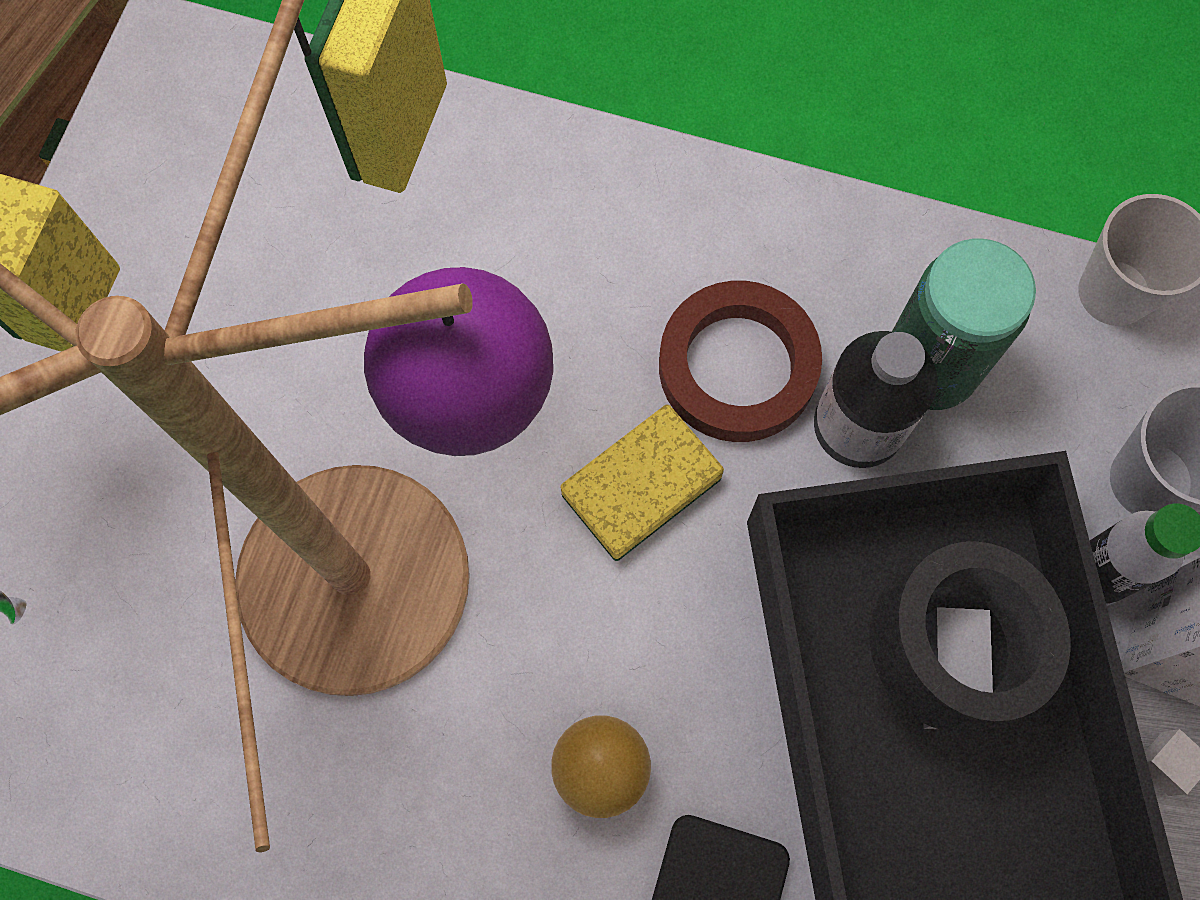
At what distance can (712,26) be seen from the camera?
5.828 ft

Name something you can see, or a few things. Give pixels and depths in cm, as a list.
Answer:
- bottle (1144, 549): 76.8 cm
- jar (968, 313): 78.9 cm

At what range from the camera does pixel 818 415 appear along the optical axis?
0.895 metres

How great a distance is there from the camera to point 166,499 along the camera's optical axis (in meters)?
0.904

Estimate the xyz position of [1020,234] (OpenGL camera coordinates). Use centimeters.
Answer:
(31.2, 16.0, -95.8)

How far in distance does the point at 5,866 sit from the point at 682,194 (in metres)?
0.655

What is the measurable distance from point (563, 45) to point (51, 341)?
1.212m

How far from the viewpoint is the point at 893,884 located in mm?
821

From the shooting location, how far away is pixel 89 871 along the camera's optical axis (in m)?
0.832

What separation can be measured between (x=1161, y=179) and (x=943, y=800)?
116.5 centimetres

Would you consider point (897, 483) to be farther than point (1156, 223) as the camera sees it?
No

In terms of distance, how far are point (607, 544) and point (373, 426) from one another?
191 mm

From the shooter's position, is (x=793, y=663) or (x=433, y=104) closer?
(x=433, y=104)

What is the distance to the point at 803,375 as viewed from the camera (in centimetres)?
90.1

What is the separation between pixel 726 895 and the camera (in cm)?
81.6

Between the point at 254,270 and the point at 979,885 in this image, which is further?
the point at 254,270

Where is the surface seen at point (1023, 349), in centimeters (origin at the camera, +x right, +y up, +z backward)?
(30.5, 7.2, -93.1)

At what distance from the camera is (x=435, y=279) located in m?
0.460
